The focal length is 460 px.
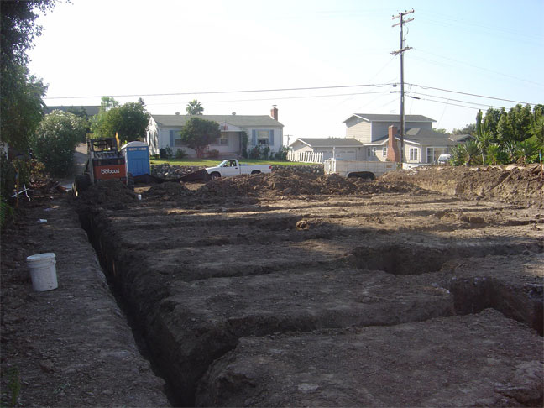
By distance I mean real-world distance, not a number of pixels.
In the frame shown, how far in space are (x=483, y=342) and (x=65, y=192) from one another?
2288cm

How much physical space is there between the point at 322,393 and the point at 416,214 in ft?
36.7

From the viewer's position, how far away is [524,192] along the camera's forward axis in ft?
56.4

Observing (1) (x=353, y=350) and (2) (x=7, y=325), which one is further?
(2) (x=7, y=325)

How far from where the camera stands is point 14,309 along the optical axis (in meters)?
6.22

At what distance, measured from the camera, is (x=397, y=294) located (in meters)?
6.46

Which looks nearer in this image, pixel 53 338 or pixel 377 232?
pixel 53 338

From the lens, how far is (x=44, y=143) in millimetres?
31562

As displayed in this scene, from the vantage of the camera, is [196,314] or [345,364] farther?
[196,314]

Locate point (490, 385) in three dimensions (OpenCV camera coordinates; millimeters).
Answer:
(1874, 1557, 3947)

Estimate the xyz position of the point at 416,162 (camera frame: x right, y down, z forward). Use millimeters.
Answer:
(13241, -3799, 42125)

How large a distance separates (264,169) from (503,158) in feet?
42.5

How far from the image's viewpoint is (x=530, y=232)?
34.9 ft

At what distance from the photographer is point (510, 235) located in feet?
34.3

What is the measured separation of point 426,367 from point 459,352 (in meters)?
0.56

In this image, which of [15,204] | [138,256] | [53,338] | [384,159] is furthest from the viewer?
[384,159]

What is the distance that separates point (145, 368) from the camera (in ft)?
15.6

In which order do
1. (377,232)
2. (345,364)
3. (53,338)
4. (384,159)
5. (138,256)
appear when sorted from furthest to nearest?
(384,159), (377,232), (138,256), (53,338), (345,364)

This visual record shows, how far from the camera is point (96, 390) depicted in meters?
4.17

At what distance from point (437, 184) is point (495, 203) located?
5919 millimetres

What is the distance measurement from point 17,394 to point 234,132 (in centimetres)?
4472

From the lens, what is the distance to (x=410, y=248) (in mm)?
9273

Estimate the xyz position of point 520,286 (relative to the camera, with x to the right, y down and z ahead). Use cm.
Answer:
(349, 116, 647)
